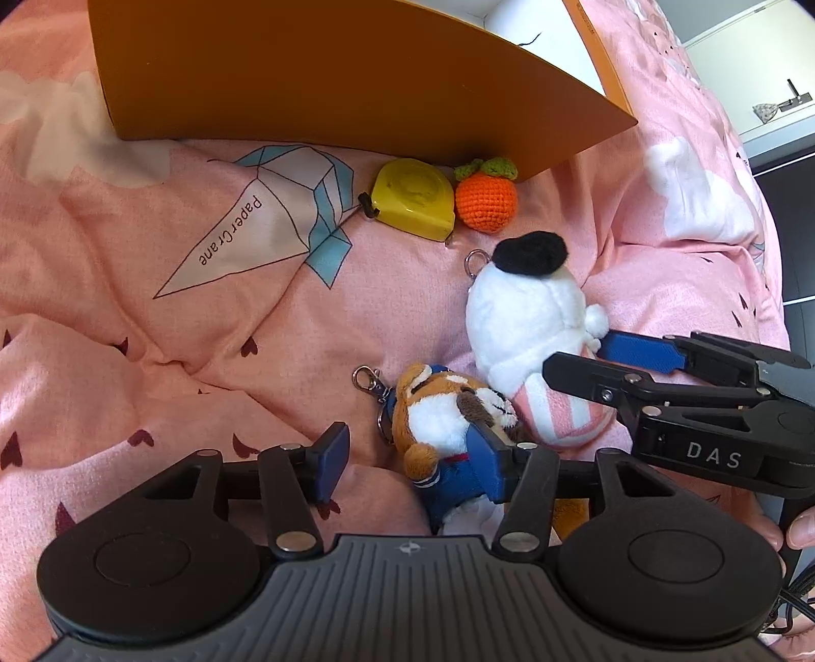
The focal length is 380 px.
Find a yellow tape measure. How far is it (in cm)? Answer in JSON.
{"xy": [415, 199], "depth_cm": 22.4}
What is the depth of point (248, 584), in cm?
4.7
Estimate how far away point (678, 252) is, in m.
0.26
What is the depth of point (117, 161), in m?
0.14
